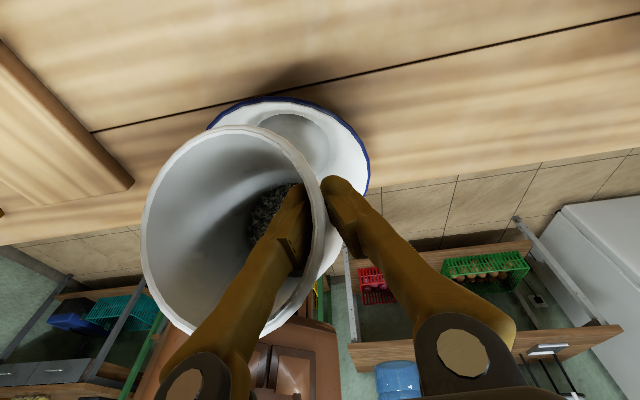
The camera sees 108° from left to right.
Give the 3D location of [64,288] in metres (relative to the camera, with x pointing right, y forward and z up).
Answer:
(-2.152, 1.983, -0.745)

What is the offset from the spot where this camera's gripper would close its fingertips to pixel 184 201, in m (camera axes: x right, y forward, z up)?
(-0.087, 0.015, -0.001)

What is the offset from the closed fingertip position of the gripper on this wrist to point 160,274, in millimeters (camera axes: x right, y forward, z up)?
(-89, -6, -41)

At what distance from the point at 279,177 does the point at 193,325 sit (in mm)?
117

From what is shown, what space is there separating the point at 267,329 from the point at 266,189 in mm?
128

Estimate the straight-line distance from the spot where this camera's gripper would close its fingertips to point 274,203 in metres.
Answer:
0.09

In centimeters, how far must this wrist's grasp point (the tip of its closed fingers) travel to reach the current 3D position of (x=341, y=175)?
14.8

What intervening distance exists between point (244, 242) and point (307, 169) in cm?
12.5

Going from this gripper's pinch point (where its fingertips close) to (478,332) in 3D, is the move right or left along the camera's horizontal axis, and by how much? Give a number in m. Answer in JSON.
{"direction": "right", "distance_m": 0.033}

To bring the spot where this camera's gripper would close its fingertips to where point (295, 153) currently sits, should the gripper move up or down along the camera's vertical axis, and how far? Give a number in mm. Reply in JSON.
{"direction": "up", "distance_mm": 22}

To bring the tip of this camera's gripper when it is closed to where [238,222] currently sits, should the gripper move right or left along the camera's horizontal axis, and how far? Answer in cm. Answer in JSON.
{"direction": "left", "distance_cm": 7.0}

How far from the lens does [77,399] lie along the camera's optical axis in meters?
1.55

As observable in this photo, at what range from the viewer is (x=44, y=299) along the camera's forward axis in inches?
72.80

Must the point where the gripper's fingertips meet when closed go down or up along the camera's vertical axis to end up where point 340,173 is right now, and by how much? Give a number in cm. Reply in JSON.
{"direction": "up", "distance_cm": 3.2}

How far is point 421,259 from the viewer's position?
0.236 ft

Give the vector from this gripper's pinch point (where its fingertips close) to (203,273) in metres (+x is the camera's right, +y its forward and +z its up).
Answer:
(-0.077, 0.018, -0.048)

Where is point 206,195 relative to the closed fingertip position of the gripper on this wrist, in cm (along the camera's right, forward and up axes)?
(-8.0, 2.8, 0.3)

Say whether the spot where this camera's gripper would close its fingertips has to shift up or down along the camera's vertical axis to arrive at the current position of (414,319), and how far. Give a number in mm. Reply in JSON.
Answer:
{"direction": "down", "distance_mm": 35}

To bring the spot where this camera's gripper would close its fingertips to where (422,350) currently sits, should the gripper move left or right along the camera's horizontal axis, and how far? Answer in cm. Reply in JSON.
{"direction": "right", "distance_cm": 2.1}

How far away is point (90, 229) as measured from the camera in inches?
15.19
